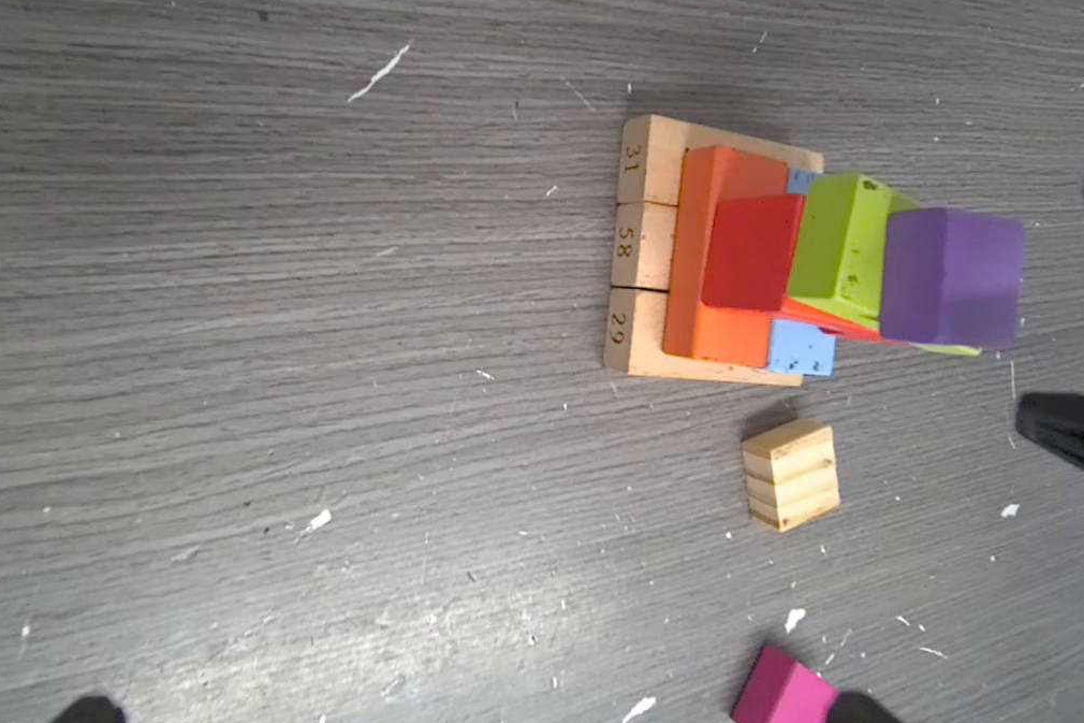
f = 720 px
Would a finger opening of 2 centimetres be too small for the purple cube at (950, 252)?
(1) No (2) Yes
(2) Yes
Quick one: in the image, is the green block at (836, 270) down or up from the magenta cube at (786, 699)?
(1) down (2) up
(2) up
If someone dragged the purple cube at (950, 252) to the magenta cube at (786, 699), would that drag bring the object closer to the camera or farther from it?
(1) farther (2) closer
(1) farther
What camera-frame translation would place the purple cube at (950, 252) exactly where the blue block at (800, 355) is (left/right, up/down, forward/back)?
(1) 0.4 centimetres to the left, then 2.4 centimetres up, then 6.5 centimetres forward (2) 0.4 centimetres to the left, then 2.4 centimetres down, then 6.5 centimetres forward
(2) 0.4 centimetres to the left, then 2.4 centimetres down, then 6.5 centimetres forward
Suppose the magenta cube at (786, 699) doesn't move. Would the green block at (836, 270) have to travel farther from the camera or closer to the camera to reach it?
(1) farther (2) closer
(1) farther
